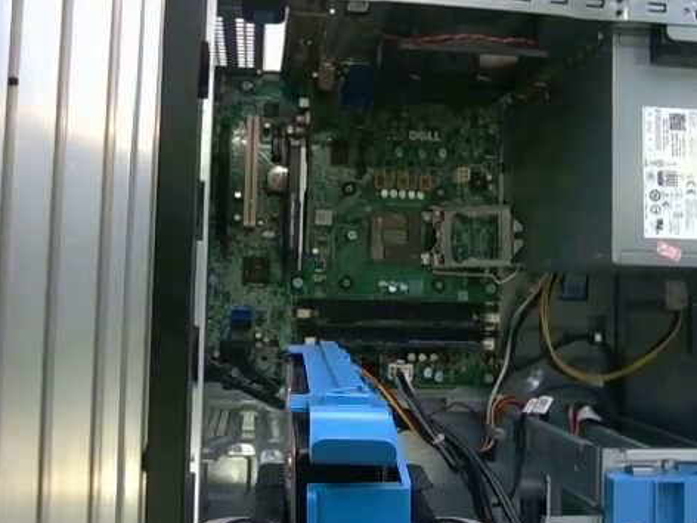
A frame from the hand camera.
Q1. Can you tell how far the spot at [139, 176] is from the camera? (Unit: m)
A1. Approx. 0.463 m

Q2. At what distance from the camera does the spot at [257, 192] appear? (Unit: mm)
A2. Approx. 456 mm

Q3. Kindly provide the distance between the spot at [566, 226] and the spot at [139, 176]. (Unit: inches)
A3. Approx. 12.7 in

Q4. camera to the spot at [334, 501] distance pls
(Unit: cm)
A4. Approx. 12.0 cm

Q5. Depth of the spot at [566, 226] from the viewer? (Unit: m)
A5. Approx. 0.403 m

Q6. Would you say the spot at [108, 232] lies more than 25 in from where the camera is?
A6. No

